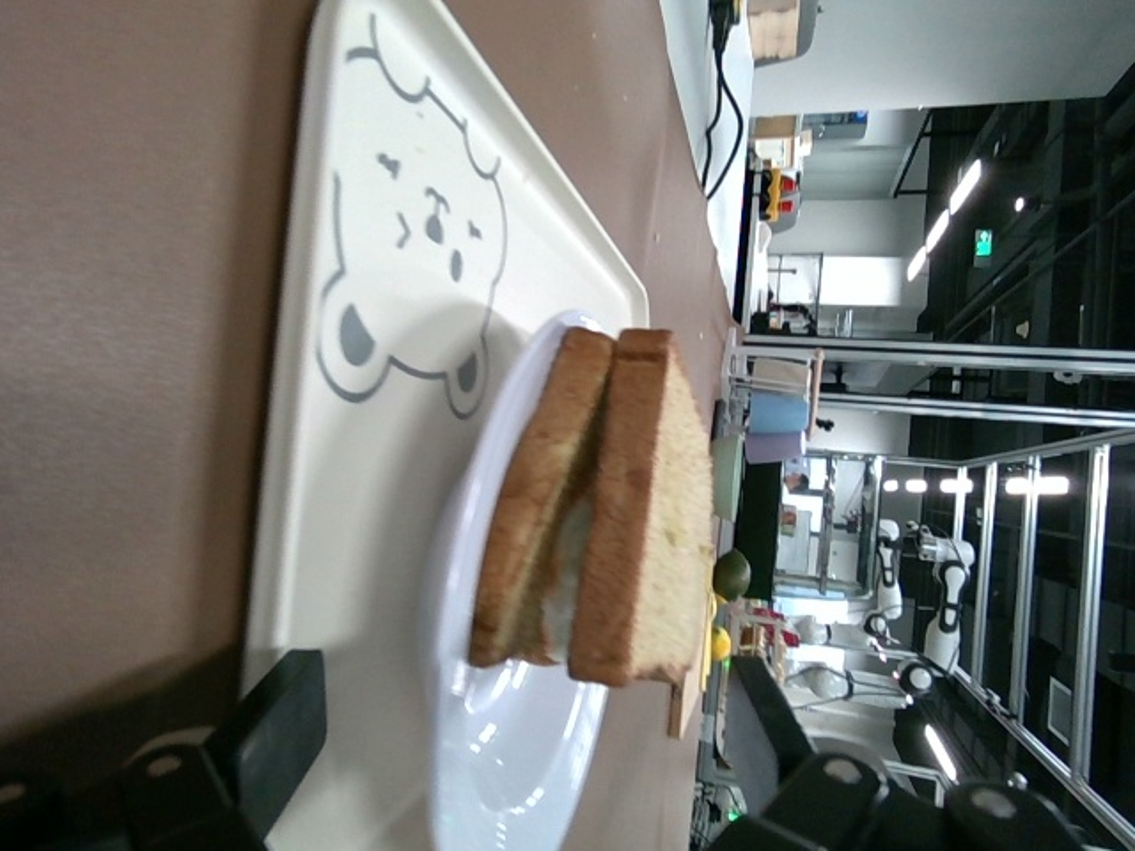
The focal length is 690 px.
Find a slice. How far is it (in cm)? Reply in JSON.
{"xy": [550, 474], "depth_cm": 22.5}
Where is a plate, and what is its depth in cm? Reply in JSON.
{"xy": [515, 722], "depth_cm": 29.9}
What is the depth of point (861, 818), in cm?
9.5
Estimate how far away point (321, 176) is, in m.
0.164
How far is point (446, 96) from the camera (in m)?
0.221
